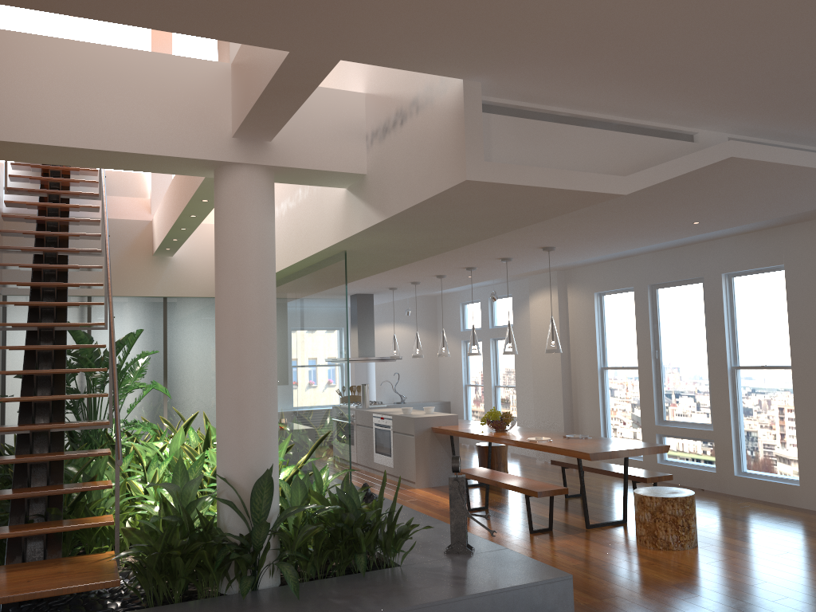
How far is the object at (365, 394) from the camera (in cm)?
1018.6
